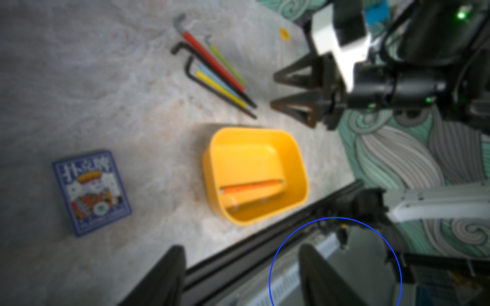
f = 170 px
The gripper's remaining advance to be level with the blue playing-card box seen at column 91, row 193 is 0.112 m.
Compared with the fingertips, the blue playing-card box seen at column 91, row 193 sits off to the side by 0.192 m to the left.
